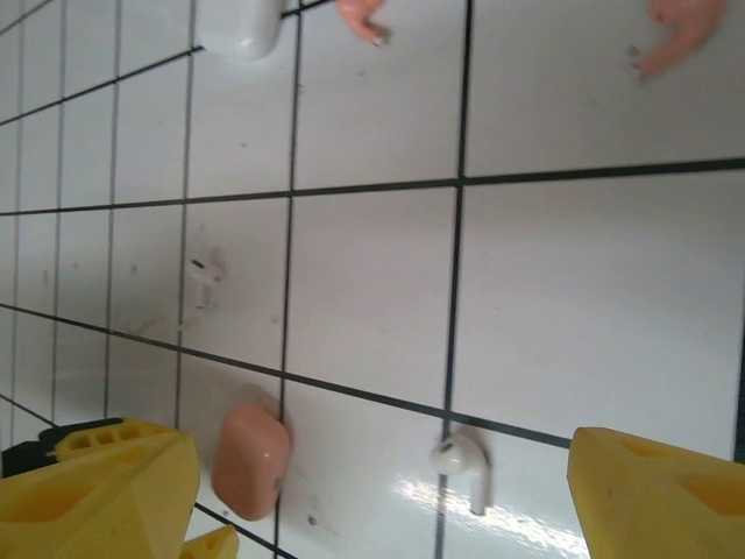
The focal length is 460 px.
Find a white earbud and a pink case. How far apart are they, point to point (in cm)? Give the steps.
White earbud: pixel (466, 460), depth ~ 18.4 cm
Pink case: pixel (250, 460), depth ~ 24.4 cm
Gap in the image plane ~ 10.5 cm
Depth gap = 24.4 - 18.4 = 6.0 cm
Straight-line distance = sqrt(gap in the image plane**2 + depth gap**2) = sqrt(10.5**2 + 6.0**2) = 12.1 cm
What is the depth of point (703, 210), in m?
0.147
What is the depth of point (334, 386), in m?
0.234
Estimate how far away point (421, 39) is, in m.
0.206
